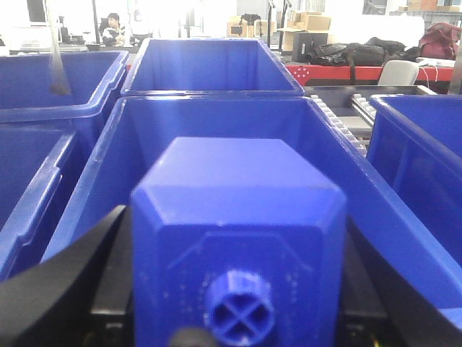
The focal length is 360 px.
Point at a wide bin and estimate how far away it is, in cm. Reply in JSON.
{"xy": [191, 66], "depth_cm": 106.3}
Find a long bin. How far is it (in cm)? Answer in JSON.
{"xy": [143, 124], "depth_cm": 64.3}
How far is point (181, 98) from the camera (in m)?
0.637
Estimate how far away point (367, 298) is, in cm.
7.6
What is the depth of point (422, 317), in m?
0.068
